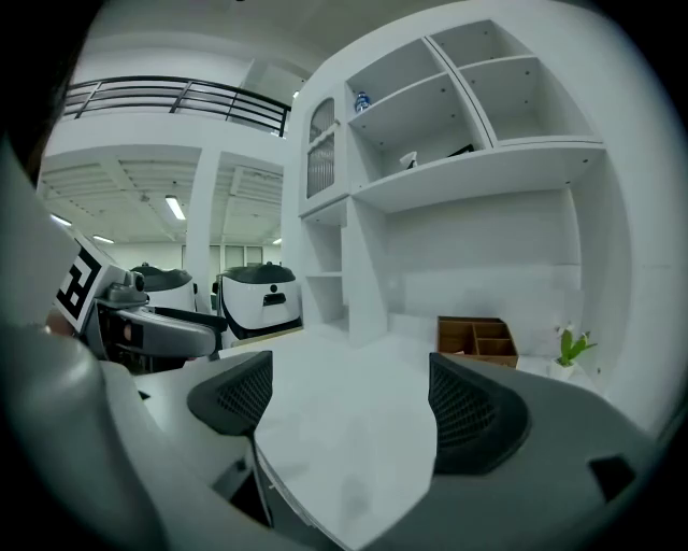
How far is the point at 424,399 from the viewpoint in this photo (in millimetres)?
261

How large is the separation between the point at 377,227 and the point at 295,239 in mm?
1059

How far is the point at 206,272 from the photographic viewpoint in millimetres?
1260

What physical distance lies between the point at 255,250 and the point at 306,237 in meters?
4.76

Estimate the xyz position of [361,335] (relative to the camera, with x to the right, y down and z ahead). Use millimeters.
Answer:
(55, 204, 525)

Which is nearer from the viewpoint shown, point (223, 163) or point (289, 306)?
point (289, 306)

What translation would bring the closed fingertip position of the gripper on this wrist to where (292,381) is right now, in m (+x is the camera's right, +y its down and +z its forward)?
(-0.118, 0.202, 0.230)

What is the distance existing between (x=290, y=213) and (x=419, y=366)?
5.362 ft

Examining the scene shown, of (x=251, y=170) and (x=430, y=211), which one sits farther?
(x=251, y=170)

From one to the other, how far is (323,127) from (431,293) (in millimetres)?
843

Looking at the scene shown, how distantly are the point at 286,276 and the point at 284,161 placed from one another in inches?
60.48

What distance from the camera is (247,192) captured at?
2430 millimetres

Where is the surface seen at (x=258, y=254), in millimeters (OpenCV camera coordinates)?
(-2703, -619, 4688)

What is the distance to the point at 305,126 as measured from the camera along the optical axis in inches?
25.79

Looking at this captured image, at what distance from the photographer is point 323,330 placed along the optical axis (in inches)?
26.44

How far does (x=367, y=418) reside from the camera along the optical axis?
232 millimetres

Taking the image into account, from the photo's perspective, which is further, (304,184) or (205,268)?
(205,268)

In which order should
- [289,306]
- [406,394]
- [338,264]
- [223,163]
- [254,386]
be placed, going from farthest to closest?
[223,163]
[289,306]
[338,264]
[406,394]
[254,386]

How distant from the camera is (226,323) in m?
0.19

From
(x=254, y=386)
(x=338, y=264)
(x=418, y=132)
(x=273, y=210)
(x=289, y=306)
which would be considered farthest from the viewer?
(x=273, y=210)

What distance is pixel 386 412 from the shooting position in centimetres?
24.1

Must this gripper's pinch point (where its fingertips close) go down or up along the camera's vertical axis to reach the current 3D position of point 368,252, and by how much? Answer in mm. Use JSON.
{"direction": "up", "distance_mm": 129}

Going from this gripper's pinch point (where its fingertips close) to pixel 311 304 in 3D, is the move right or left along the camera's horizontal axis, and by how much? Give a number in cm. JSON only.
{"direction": "left", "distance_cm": 14.6}

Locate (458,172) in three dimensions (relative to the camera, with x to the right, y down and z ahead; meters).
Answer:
(0.284, -0.256, 0.321)

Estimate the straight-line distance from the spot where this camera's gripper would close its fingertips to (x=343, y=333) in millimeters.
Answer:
569

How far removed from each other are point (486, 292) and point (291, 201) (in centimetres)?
167.8

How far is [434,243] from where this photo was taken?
1.894 feet
